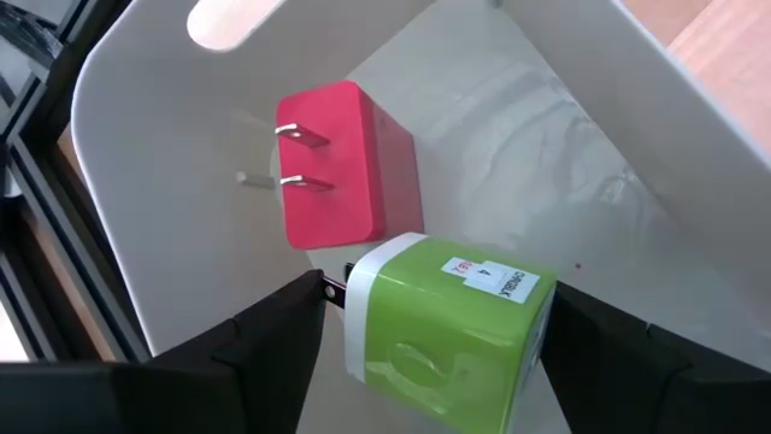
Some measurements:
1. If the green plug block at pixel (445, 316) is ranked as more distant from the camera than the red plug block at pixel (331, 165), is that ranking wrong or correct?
wrong
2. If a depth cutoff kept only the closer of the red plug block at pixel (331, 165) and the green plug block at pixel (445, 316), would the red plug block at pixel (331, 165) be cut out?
yes
